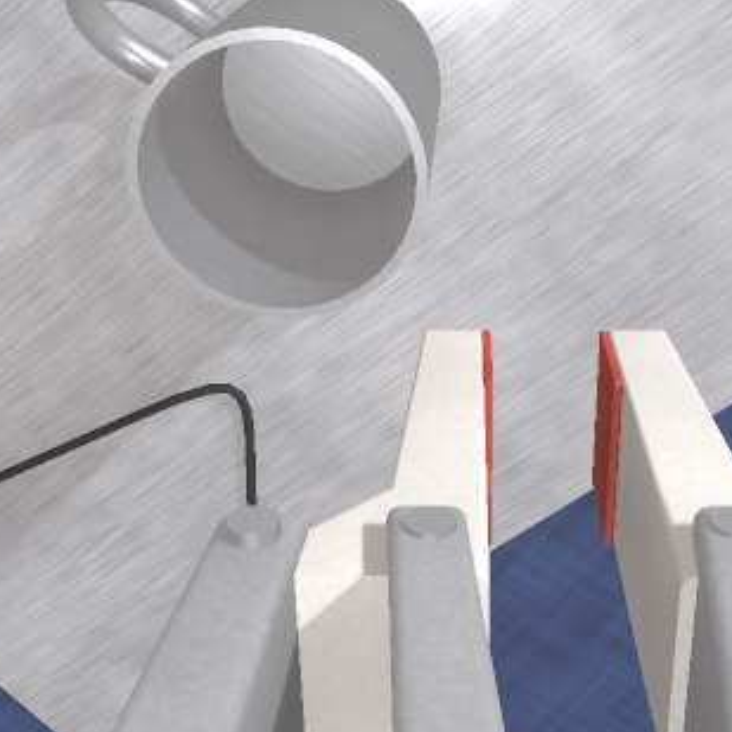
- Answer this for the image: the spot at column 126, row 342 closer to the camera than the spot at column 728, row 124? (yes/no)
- No.
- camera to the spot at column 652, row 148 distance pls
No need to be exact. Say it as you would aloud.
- Three hundred seventy-nine millimetres.
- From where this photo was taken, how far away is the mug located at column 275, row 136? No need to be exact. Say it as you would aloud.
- Three hundred eighty-six millimetres.
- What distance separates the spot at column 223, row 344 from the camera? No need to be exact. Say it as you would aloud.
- Four hundred thirty millimetres.
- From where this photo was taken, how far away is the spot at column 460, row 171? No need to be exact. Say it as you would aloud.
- Three hundred ninety millimetres.
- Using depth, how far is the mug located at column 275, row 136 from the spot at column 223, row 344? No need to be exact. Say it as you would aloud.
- Eighty-seven millimetres.
